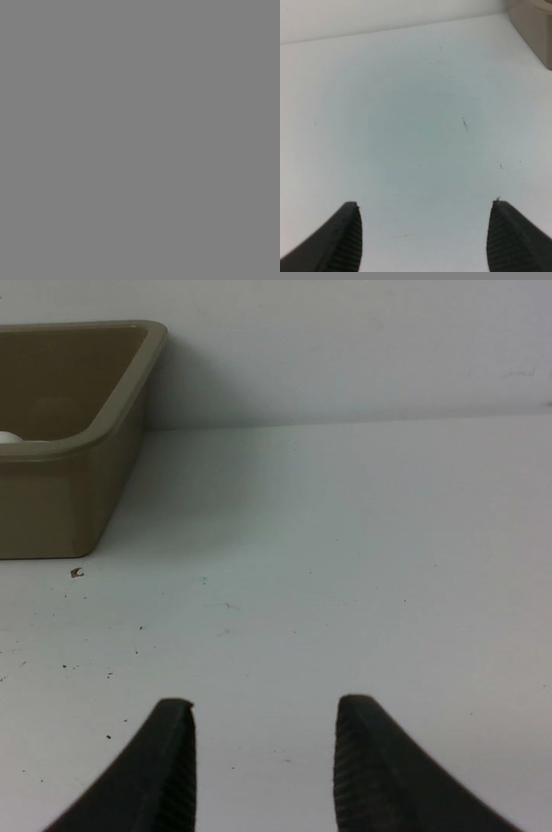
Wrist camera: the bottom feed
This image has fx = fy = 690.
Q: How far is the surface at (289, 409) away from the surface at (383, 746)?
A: 51.5 centimeters
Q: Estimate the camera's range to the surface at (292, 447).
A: 55.4 centimeters
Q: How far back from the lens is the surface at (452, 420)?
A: 57.8 centimeters
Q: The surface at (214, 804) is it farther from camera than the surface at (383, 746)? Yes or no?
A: yes
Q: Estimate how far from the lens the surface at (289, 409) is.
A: 58.8 centimeters
